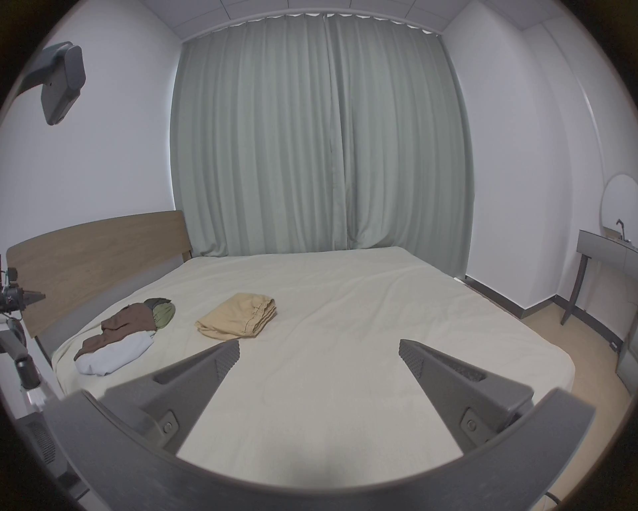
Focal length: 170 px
Measure point <319, 127> to point <335, 111>, straight line. Measure in meters. A rough figure will do. Reply in plain English.
A string stretched from point <319, 127> to point <335, 111> would measure 0.2 m.
delta depth point <234, 108> vs point <355, 390>? Measure in meters. A rough figure will do. Reply in plain English.
In this image, point <234, 108> is behind point <355, 390> by roughly 0.8 m.
Point <416, 161> is how far from the camera? Measure in meters. A rough figure will do. Reply in plain English.
From where the picture was taken, point <416, 161> is about 1.2 m away.
What is the distance between point <433, 233> and point <240, 166>, measured point to point? Measure in meters. A rough figure will do. Reply in plain English.
The vector from point <433, 233> to point <240, 166> has a length of 1.8 m.
